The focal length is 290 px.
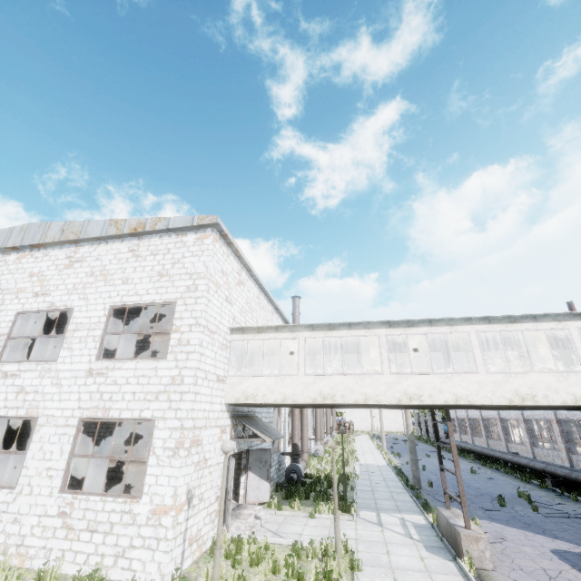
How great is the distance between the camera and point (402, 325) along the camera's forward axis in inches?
446

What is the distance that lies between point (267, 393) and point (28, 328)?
69.9 feet

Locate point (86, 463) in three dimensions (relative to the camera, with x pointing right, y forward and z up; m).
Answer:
(-12.91, 18.41, -10.96)

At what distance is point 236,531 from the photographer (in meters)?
10.6

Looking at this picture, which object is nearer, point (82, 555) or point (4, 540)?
point (82, 555)

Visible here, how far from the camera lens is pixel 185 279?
11031 millimetres

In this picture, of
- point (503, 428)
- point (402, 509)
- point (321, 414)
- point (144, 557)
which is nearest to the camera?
point (144, 557)

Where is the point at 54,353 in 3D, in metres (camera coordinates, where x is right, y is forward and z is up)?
(-18.06, 22.19, -4.82)

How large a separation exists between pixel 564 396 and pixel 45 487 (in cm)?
1669

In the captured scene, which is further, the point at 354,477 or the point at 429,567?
the point at 354,477

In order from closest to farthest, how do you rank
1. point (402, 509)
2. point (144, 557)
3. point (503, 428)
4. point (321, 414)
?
point (144, 557), point (402, 509), point (503, 428), point (321, 414)

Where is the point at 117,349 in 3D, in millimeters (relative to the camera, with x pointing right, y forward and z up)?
(-12641, 21234, -4280)

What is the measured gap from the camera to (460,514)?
10.6 metres

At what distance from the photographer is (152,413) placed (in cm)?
925

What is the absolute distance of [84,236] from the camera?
12.6 meters

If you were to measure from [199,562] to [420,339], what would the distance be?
1218 centimetres

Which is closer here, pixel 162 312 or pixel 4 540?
pixel 4 540

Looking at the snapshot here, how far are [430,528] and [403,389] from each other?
20.4 ft

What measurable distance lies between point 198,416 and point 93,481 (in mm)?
12860

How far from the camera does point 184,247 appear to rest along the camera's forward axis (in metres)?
11.6

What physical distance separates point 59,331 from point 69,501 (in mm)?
18570

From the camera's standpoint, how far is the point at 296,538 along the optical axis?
34.3 feet

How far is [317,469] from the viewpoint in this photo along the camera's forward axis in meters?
21.5
